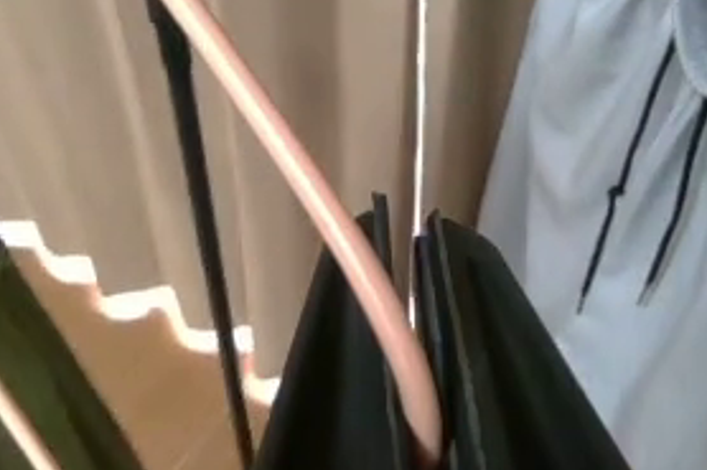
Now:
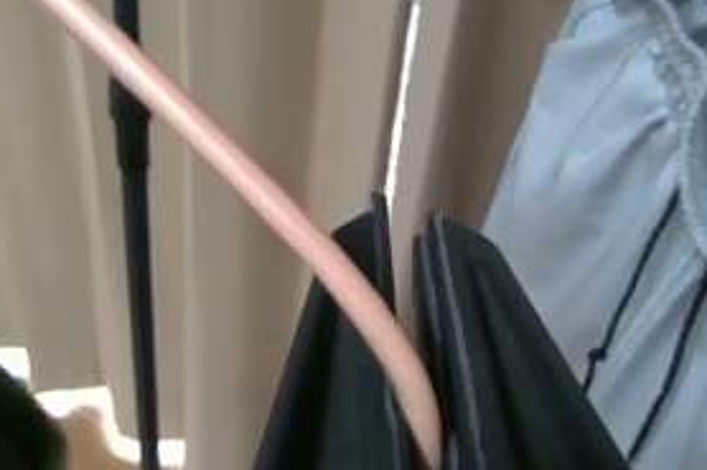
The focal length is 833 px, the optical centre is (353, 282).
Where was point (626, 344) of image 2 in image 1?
[640, 179]
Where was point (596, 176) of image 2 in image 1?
[607, 24]
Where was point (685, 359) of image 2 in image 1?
[691, 184]
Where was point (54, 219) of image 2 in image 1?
[109, 121]
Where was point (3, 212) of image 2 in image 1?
[62, 118]
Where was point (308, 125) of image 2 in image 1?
[339, 3]
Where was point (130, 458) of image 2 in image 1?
[203, 348]
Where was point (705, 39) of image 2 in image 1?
out of view
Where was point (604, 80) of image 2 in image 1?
out of view
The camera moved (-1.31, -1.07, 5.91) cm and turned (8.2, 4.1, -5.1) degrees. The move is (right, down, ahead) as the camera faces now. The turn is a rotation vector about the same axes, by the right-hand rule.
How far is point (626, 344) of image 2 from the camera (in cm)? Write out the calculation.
Match in image 1: (640, 179)
Lens distortion: small
With the camera's turn undone = (640, 179) rotated by (-8.2, -4.1, 5.1) degrees = (576, 322)
Parallax in x = 576 − 626 = -50 px
Pixels from centre = 576 − 353 = 223 px
Depth = (focal length × move right − pixels from centre × move ahead) ÷ parallax = (833 × (-1.31) − 223 × 5.91) ÷ (-50) = (-1091.23 − 1317.93) ÷ (-50) = -2409.16 ÷ (-50) = 48.2 cm
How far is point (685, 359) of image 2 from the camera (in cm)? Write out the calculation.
Match in image 1: (691, 184)
Lens distortion: small
With the camera's turn undone = (691, 184) rotated by (-8.2, -4.1, 5.1) degrees = (624, 331)
Parallax in x = 624 − 685 = -61 px
Pixels from centre = 624 − 353 = 271 px
Depth = (focal length × move right − pixels from centre × move ahead) ÷ parallax = (833 × (-1.31) − 271 × 5.91) ÷ (-61) = (-1091.23 − 1601.61) ÷ (-61) = -2692.84 ÷ (-61) = 44.1 cm
